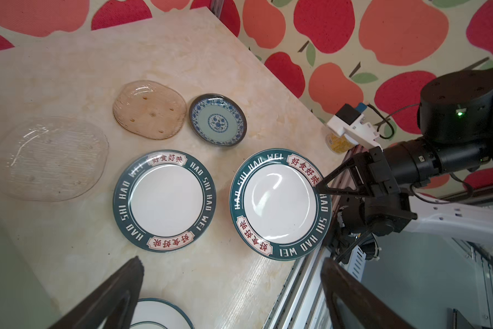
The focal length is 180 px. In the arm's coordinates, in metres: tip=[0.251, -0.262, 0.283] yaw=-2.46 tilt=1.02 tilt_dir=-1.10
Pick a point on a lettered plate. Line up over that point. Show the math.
Lettered plate: pixel (157, 314)
Spot straight below the gripper: (178, 272)
Gap right in the picture ≈ -0.025 m
Gap up in the picture ≈ -0.053 m
Picture right, in the arm's axes = (cos(yaw), sin(yaw)) = (cos(-2.46), sin(-2.46)) = (-0.777, -0.630)
Picture up, in the arm's axes = (-sin(yaw), cos(yaw)) = (0.630, -0.777)
Move = gap right × picture right + gap up × picture up = -0.025 × (-0.777, -0.630) + (-0.053) × (0.630, -0.777) = (-0.014, 0.057) m
New position = tip + move = (0.251, -0.262) + (-0.014, 0.057) = (0.237, -0.205) m
Distance to move = √((-0.014)² + 0.057²) = 0.059 m
Lined up before moving (within 0.02 m)? 0.059 ≥ 0.02, so no
